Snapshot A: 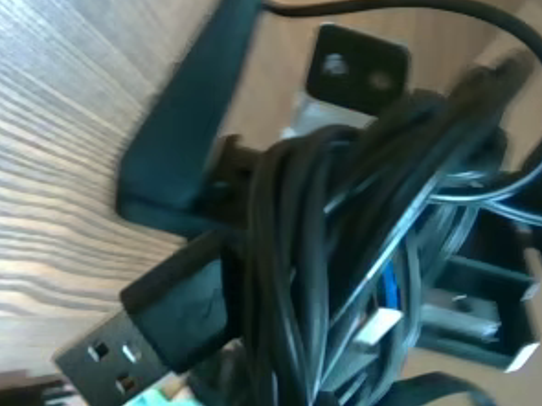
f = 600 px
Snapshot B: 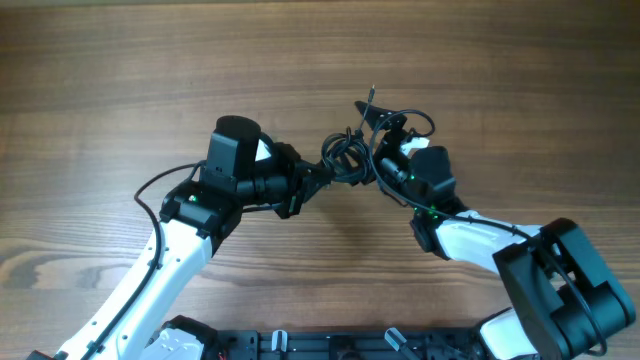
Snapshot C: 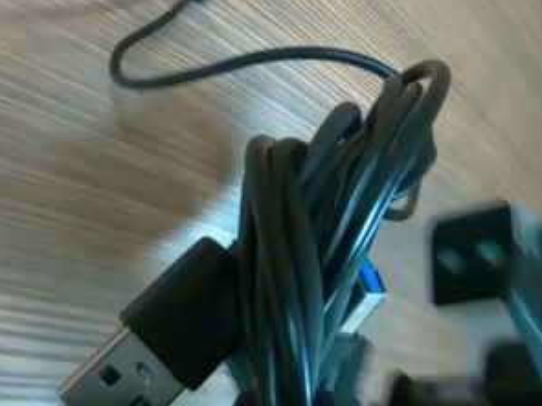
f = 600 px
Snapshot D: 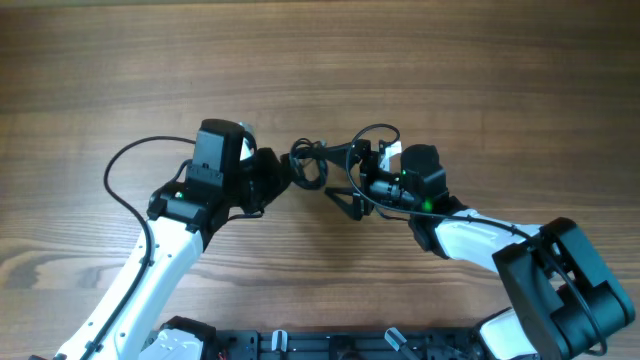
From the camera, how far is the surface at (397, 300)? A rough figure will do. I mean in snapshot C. Roughly 40 centimeters from the viewpoint.
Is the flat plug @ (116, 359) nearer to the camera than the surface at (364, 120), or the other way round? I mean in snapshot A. The flat plug @ (116, 359) is closer to the camera.
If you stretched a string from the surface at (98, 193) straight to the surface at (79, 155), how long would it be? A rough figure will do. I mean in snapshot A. 5 centimeters
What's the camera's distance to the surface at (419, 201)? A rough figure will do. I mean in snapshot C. Its depth is about 38 centimeters.
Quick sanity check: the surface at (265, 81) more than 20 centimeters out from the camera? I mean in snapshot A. yes
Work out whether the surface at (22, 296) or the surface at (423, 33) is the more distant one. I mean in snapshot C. Looks like the surface at (423, 33).
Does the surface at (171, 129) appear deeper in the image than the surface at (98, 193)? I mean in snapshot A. no
